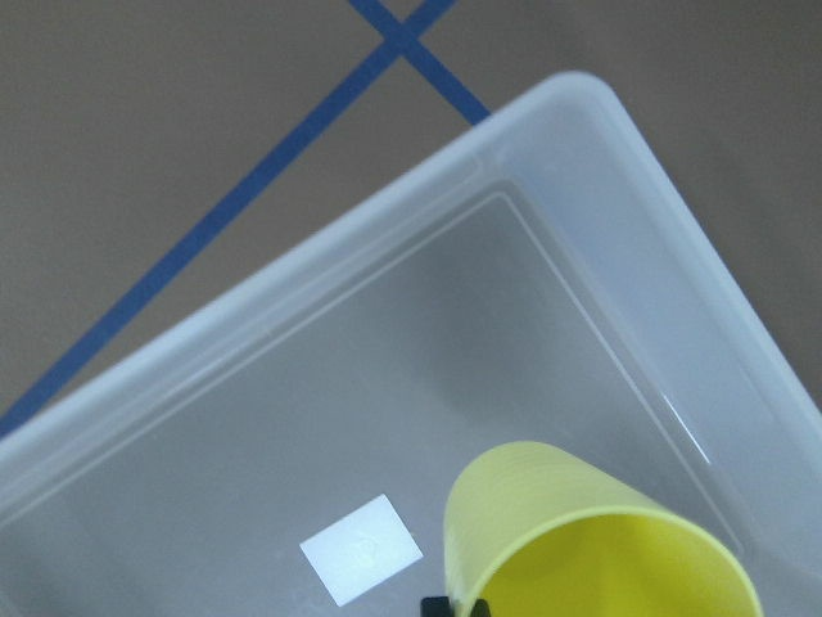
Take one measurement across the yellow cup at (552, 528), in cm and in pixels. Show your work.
Real size ≈ 8.1 cm
Opposite edges: (443, 528), (703, 528)
Size in the image = 703 − 443 = 260 px
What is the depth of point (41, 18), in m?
0.26
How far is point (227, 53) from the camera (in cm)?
26.6
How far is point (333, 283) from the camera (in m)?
0.27
